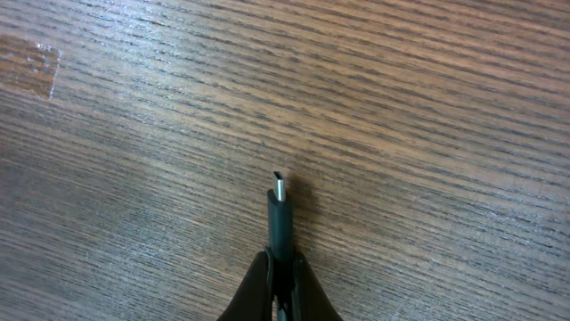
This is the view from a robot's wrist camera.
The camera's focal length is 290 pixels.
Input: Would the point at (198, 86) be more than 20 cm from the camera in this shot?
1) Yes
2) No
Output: 2) No
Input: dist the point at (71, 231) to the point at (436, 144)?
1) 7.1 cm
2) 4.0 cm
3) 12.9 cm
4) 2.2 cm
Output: 3) 12.9 cm
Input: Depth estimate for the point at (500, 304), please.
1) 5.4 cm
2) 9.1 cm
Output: 2) 9.1 cm
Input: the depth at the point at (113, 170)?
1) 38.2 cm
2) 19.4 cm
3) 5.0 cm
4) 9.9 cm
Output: 4) 9.9 cm
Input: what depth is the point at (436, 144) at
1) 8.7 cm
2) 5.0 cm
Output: 1) 8.7 cm
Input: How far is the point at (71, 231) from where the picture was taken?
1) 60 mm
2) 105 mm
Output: 2) 105 mm
